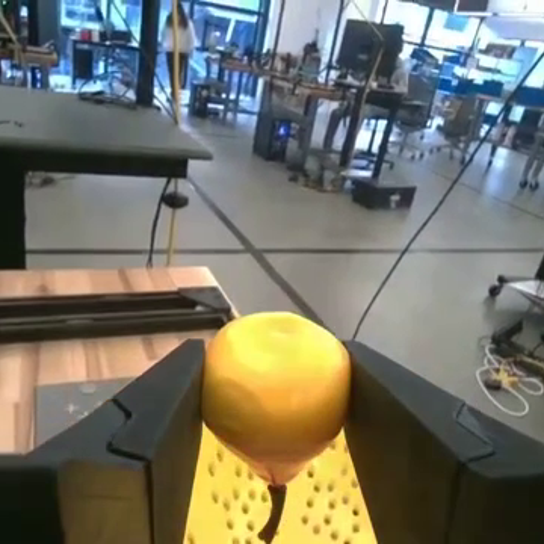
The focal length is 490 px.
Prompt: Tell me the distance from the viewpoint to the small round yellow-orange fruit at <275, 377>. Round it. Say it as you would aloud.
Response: four inches

